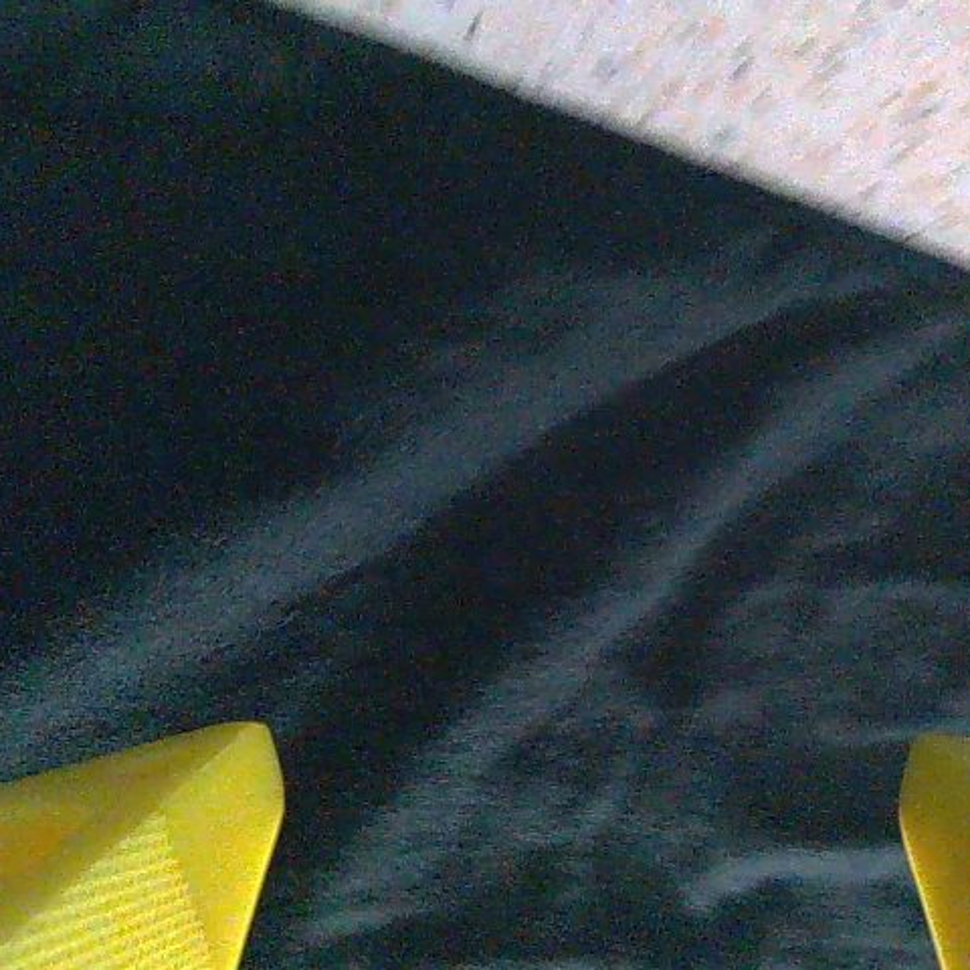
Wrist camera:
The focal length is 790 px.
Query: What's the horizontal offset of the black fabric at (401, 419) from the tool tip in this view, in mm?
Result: About 30mm to the left, I think.
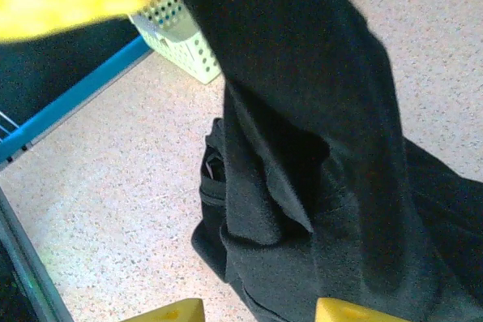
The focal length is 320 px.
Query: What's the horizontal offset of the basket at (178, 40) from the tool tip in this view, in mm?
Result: About 107mm to the left, I think.
